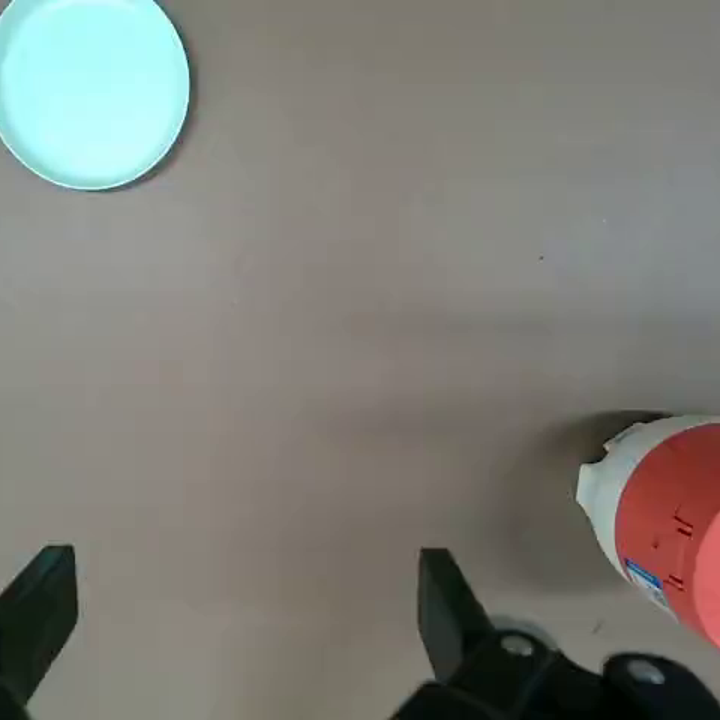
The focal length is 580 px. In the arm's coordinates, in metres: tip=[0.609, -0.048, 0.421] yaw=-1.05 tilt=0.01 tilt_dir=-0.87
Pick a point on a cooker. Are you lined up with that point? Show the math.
Cooker: at (686, 527)
Spot straight below the gripper: (274, 365)
Error right in the image ~ 0.309 m
Error up in the image ~ -0.103 m
Image right, in the arm's axes = (cos(yaw), sin(yaw)) = (cos(-1.05), sin(-1.05)) = (0.498, -0.867)
Image up, in the arm's axes = (-sin(yaw), cos(yaw)) = (0.867, 0.498)
Move = error right * image right + error up * image up = 0.309 * (0.498, -0.867) + (-0.103) * (0.867, 0.498) = (0.065, -0.319) m
Target = tip + move = (0.609, -0.048) + (0.065, -0.319) = (0.674, -0.367) m
Length of the move = sqrt(0.065**2 + (-0.319)**2) = 0.326 m
Lined up (within 0.02 m)? 0.326 >= 0.02, so no
